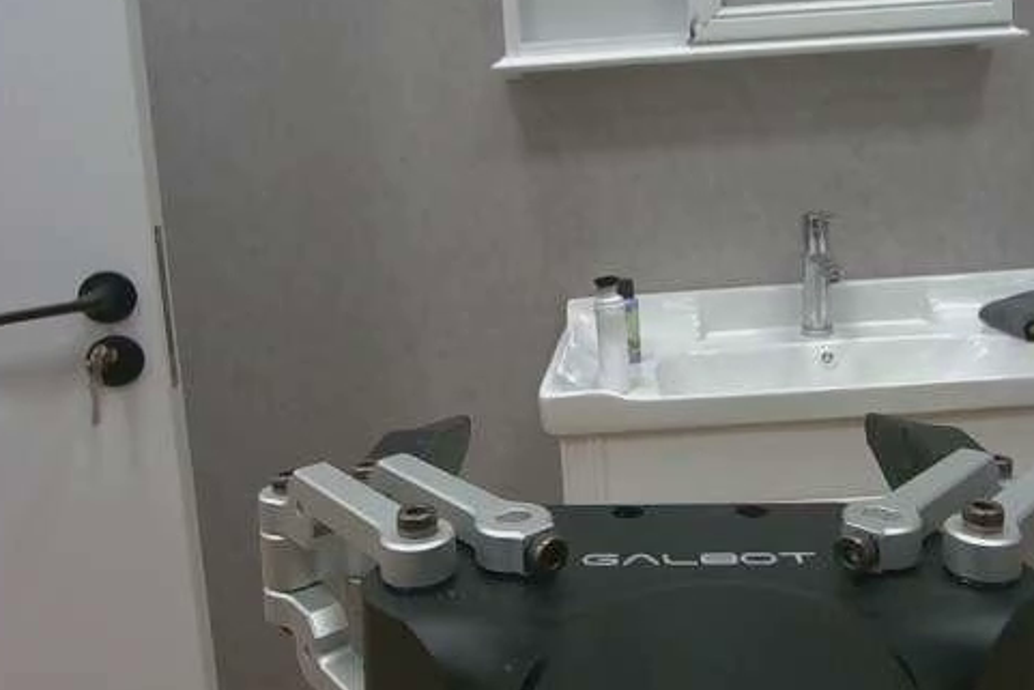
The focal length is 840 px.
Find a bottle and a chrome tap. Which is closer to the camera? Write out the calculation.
Bottle: at (611, 310), depth ≈ 103.5 cm
Chrome tap: at (822, 269), depth ≈ 127.8 cm
Depths: 103.5 < 127.8
Closer to the camera: bottle
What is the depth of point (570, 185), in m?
1.363
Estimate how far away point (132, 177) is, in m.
0.815
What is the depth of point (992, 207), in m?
1.369
